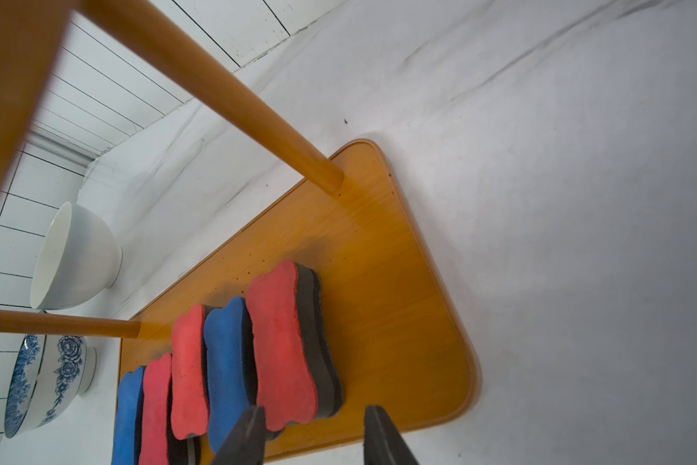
Q: does the tool need to go right to center on the red bone-shaped foam eraser at pixel (282,347)
Reply YES or NO.
A: NO
Q: Determine the axial distance between the fingertips and the red bone-shaped foam eraser at pixel (282,347). Report lengths in metres.
A: 0.041 meters
